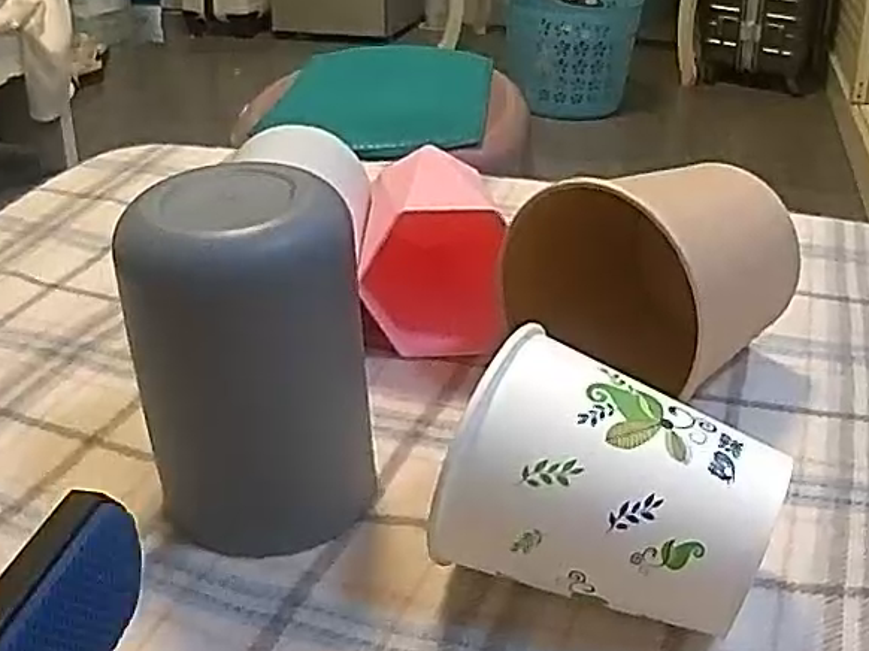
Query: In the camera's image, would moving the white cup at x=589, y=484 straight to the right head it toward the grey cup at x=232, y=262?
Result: No
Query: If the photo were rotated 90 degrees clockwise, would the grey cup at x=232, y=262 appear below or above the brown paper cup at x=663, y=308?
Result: Above
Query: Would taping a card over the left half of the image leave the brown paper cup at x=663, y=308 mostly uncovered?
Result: Yes
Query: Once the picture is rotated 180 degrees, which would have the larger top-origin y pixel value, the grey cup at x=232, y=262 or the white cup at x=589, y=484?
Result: The grey cup
